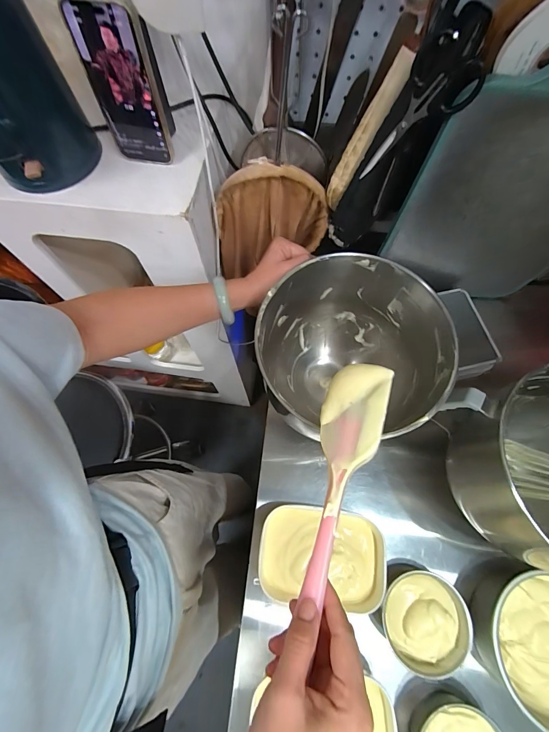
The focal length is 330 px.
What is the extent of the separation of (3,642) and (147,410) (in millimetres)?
1264

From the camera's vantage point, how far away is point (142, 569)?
1.111 ft

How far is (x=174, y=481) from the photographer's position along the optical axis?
502mm

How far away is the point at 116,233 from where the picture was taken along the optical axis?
0.482m

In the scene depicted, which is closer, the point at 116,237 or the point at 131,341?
the point at 131,341

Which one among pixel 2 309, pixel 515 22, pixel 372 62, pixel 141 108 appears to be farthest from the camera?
pixel 372 62

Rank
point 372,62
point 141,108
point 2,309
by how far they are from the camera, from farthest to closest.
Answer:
point 372,62
point 141,108
point 2,309

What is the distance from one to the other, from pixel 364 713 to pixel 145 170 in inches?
24.20

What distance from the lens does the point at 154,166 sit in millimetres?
471

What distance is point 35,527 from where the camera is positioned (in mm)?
215

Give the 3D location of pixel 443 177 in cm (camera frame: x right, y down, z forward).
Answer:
(20.5, -23.0, 39.8)

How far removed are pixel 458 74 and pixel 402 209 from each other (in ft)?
0.515

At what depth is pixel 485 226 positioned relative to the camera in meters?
0.468

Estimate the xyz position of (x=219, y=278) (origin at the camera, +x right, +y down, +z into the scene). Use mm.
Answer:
(-73, -115, 431)

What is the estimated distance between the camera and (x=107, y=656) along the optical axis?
0.262 meters

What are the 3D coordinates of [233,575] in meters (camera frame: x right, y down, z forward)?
(-0.115, 0.591, 0.925)

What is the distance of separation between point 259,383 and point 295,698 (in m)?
1.151

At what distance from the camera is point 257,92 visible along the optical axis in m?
0.529

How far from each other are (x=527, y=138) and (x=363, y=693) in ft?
1.685

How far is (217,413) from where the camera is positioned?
141.8 cm

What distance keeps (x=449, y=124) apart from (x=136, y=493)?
55.5cm
